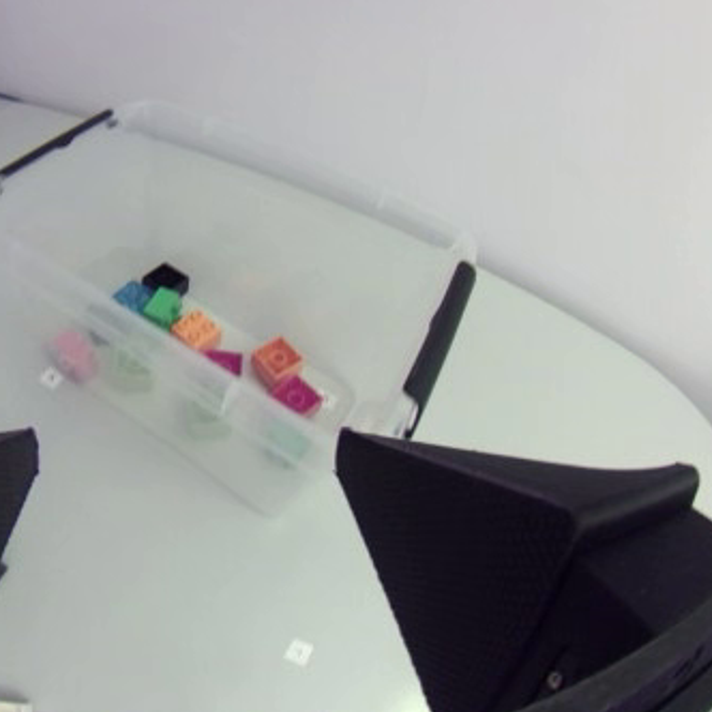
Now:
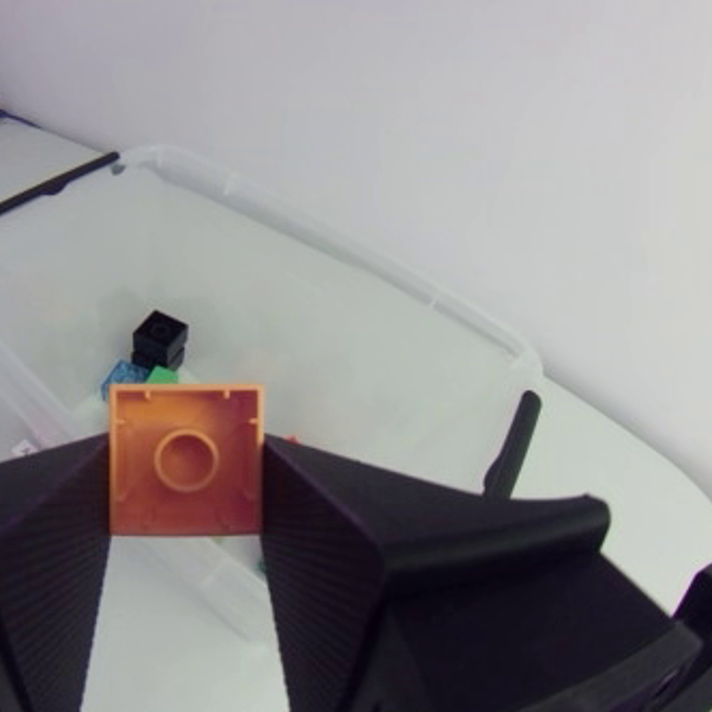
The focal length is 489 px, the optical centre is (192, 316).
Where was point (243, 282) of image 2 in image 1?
[225, 207]
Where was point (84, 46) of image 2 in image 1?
[58, 23]
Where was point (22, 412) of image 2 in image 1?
[66, 308]
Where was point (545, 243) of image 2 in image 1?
[492, 160]
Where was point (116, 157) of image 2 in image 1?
[110, 113]
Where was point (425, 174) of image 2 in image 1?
[378, 109]
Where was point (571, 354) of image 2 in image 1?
[529, 260]
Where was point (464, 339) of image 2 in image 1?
[410, 232]
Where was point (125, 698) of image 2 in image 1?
[159, 575]
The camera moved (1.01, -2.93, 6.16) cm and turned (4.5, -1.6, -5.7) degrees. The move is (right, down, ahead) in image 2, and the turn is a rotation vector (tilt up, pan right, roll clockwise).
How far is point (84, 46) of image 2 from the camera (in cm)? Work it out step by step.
Match in image 1: (58, 23)
Lens distortion: too large to triangulate
Depth ≈ 59.2 cm
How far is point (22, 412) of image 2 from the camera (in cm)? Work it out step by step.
Match in image 1: (66, 308)
Lens distortion: too large to triangulate
Depth ≈ 18.4 cm
